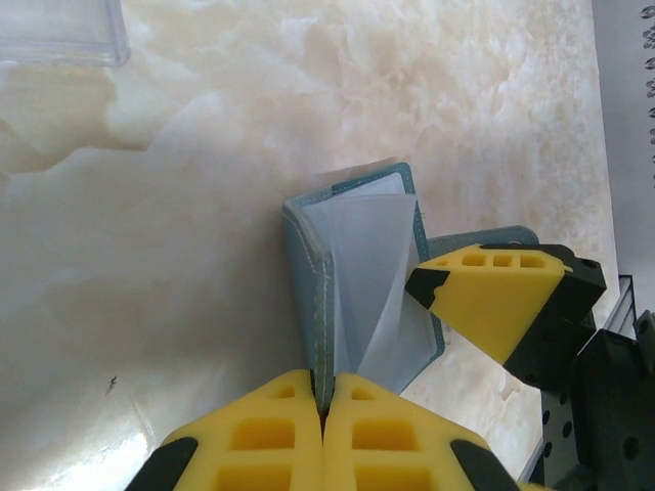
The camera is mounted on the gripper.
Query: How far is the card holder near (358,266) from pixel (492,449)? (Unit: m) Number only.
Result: 0.188
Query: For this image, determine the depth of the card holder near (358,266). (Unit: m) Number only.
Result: 0.166
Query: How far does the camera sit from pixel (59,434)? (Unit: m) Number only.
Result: 0.101
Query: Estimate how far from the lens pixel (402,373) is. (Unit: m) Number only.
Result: 0.194
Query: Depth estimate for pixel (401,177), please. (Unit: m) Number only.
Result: 0.201
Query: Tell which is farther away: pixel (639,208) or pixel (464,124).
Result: pixel (639,208)
